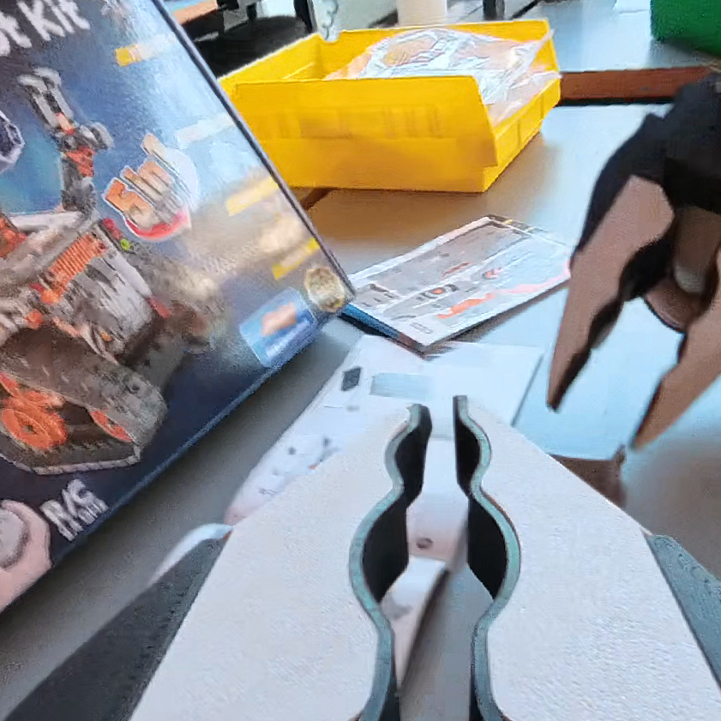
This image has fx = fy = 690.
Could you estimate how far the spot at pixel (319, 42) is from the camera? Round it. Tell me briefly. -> From the lens, the spot at pixel (319, 42) is about 35 inches away.
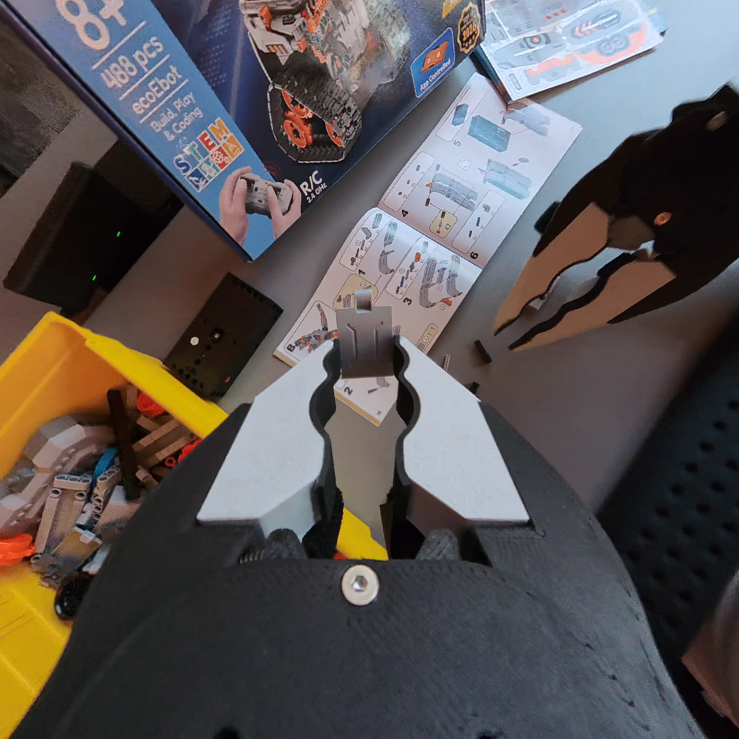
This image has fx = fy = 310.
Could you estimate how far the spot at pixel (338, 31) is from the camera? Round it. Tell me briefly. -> From the lens, the spot at pixel (338, 31) is about 9 inches away.
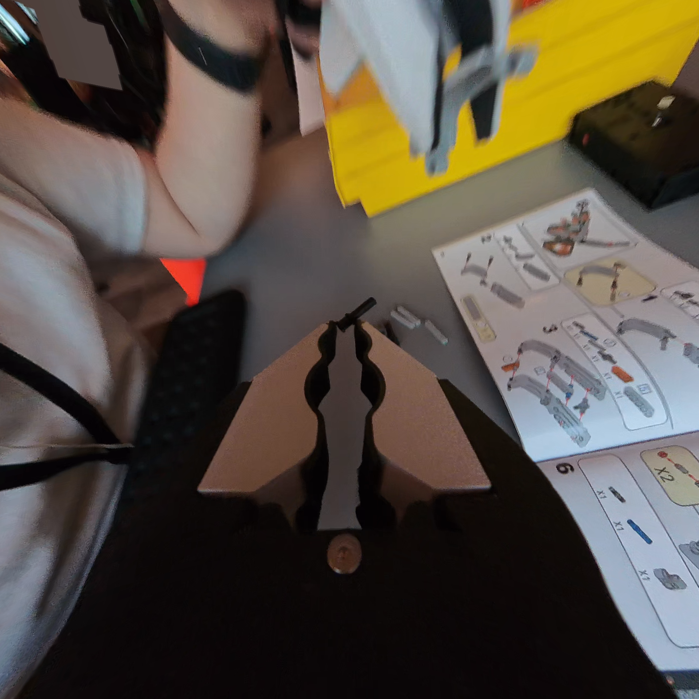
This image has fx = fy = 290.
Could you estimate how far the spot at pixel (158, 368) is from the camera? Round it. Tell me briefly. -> From the lens, the spot at pixel (158, 368) is about 11 inches away.
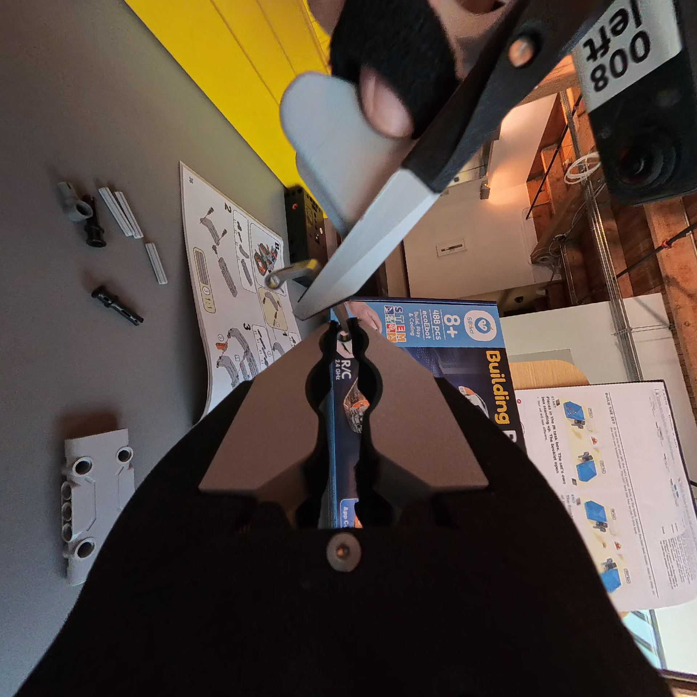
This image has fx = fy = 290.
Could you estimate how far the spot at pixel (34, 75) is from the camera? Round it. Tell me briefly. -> From the lens, the spot at pixel (34, 75) is about 5 inches away.
